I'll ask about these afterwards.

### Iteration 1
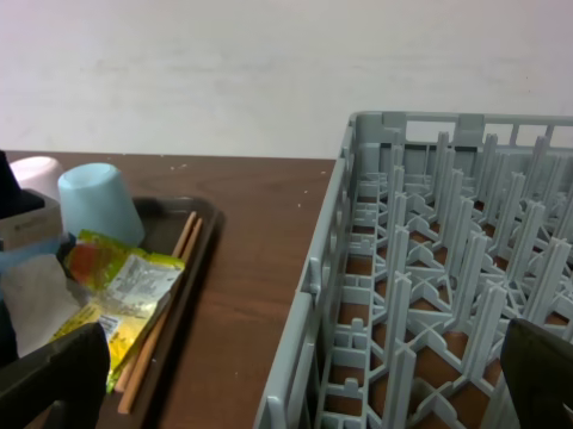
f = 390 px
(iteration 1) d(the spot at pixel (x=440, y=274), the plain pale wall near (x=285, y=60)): 36 centimetres

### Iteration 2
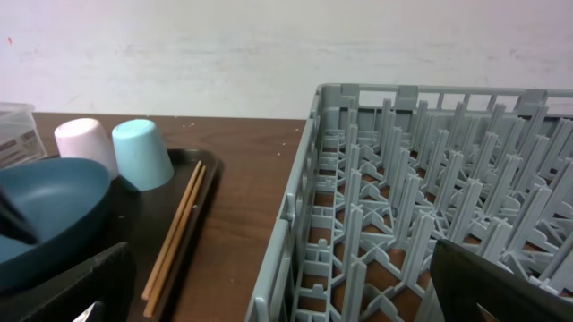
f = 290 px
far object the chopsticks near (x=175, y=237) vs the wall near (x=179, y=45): the wall
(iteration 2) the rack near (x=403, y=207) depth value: 29 centimetres

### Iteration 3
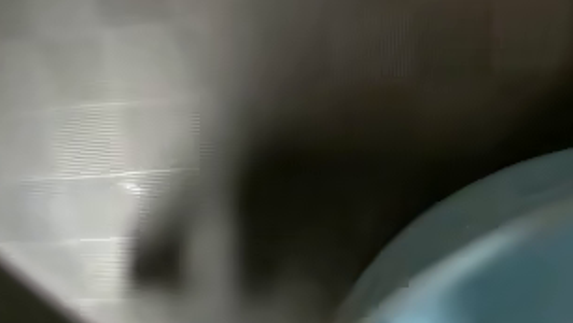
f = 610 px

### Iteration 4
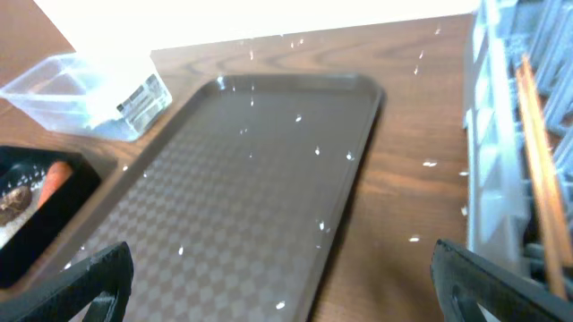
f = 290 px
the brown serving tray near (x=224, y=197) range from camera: 33 centimetres
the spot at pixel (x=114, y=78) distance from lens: 55 centimetres
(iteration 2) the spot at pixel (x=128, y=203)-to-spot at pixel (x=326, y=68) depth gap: 17 centimetres
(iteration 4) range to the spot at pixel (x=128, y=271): 9 centimetres
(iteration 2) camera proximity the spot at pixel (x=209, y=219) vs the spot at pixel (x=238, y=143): the spot at pixel (x=209, y=219)
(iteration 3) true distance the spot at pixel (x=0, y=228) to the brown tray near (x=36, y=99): 3 centimetres
